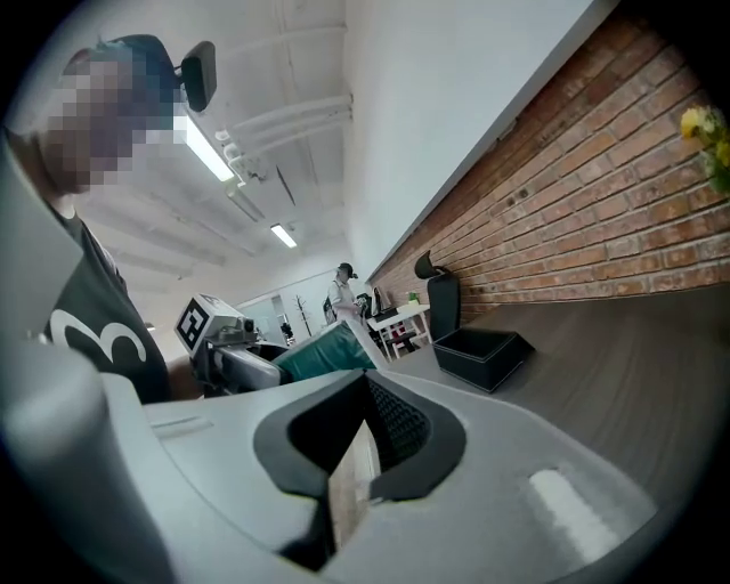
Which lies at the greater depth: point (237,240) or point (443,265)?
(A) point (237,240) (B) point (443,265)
A
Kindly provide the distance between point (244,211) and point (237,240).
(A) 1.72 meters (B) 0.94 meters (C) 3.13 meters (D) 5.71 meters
A
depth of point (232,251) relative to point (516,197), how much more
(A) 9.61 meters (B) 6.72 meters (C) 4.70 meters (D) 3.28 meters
D
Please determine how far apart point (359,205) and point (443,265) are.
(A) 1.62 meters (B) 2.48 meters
A
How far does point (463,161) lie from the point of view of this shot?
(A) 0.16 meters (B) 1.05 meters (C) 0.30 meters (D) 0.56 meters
D
